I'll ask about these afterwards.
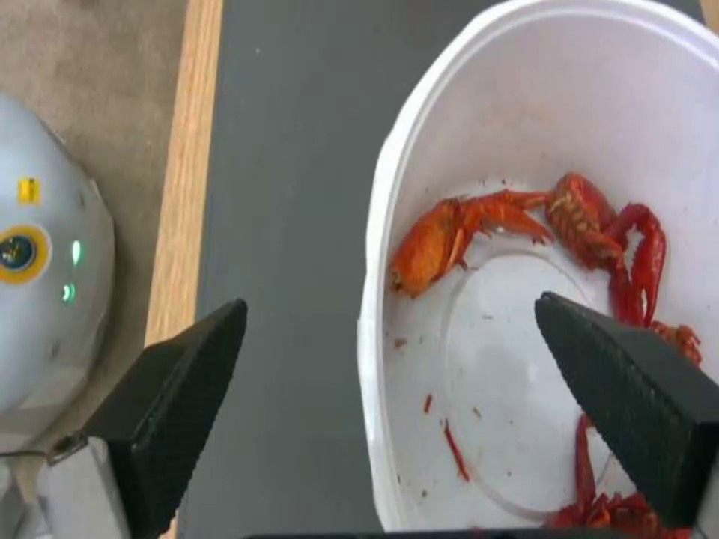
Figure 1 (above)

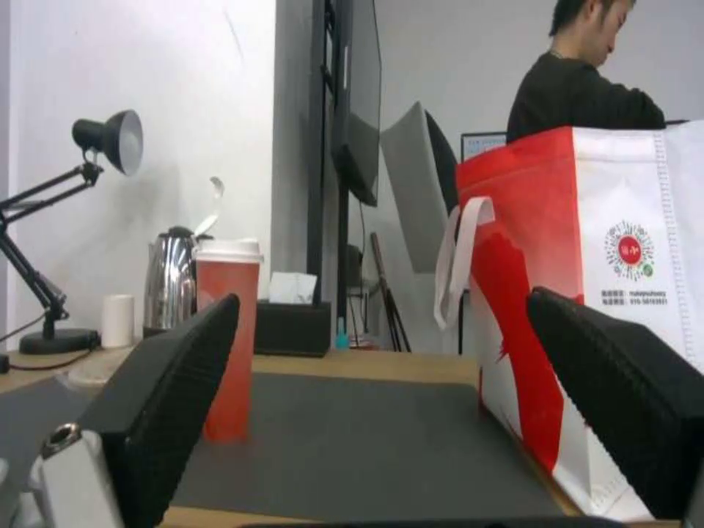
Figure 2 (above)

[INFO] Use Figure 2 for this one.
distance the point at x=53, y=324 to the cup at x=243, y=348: 29.0 in
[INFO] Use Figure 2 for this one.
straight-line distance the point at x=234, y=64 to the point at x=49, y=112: 24.0 in
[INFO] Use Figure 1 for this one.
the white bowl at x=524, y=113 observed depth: 7.6 in
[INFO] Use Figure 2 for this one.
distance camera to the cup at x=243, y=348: 17.5 in
